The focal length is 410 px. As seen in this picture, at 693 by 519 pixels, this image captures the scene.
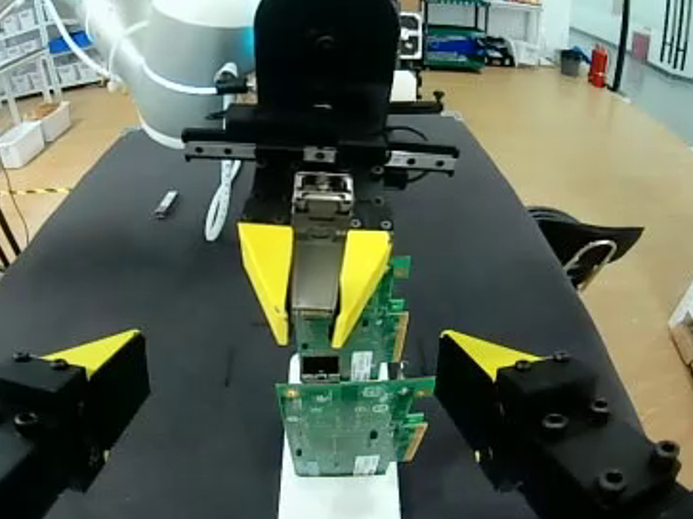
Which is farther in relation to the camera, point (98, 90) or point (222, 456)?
point (98, 90)

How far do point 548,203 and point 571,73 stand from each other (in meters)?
2.921

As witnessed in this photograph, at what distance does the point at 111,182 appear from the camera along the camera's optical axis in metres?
0.562

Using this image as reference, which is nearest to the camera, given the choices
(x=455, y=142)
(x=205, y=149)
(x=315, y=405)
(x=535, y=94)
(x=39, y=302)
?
(x=315, y=405)

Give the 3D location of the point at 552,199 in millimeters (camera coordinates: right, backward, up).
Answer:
(1062, -1862, 270)

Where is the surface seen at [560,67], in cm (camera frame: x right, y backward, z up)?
(256.6, -383.8, 210.2)

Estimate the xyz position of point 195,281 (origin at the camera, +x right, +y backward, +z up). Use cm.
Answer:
(-15.7, -40.4, -2.6)

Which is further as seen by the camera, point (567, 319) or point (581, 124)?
point (581, 124)

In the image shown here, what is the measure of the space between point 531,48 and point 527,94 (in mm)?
1254

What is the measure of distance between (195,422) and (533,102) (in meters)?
3.411

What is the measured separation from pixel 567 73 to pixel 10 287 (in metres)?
4.854

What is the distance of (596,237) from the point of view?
2.510 feet

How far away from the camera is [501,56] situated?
3.648m

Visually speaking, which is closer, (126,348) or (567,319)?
(126,348)

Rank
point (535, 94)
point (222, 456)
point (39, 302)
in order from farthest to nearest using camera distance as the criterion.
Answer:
1. point (535, 94)
2. point (39, 302)
3. point (222, 456)

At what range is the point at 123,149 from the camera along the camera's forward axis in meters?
0.649

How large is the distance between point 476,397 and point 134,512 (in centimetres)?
26.8

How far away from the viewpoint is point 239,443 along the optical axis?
27.4 cm

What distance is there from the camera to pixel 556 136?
2421 mm

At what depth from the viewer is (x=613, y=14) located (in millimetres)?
3053

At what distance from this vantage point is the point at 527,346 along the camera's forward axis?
1.105ft

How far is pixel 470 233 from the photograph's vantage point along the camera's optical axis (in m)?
0.464

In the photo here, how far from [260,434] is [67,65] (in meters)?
5.069
